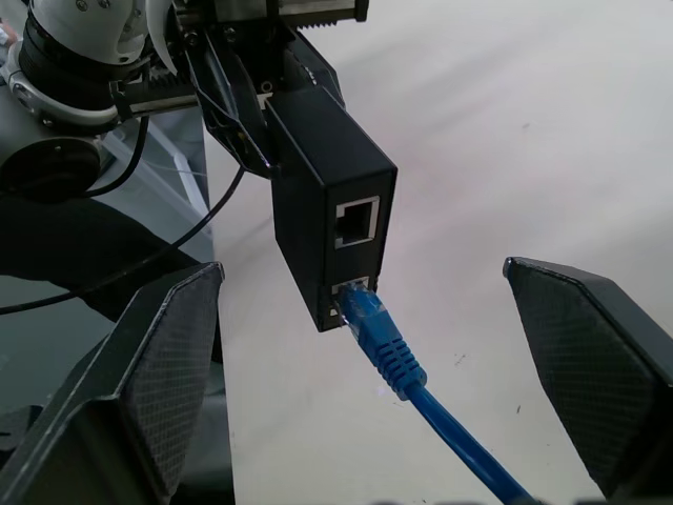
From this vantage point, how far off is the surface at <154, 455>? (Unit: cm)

6.3 cm

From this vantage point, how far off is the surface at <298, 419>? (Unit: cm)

21.9 cm

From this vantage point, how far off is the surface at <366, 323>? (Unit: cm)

10.6 cm

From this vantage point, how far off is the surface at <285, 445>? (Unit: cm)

21.5 cm

